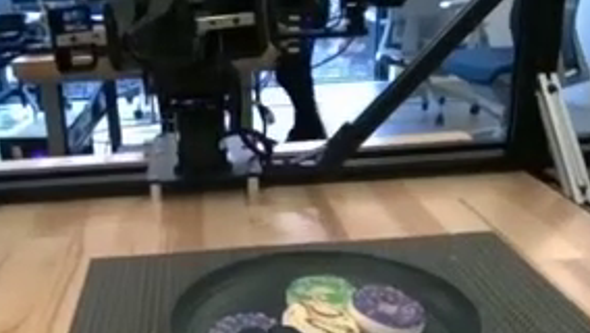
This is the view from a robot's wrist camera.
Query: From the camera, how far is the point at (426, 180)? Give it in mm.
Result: Estimated at 777 mm.
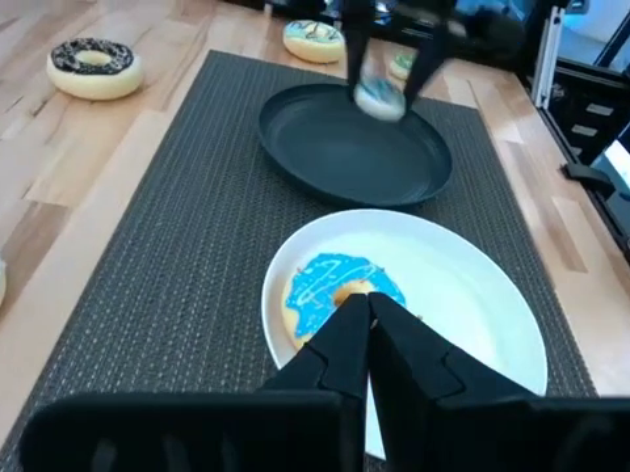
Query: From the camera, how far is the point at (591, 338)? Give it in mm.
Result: Estimated at 328 mm.
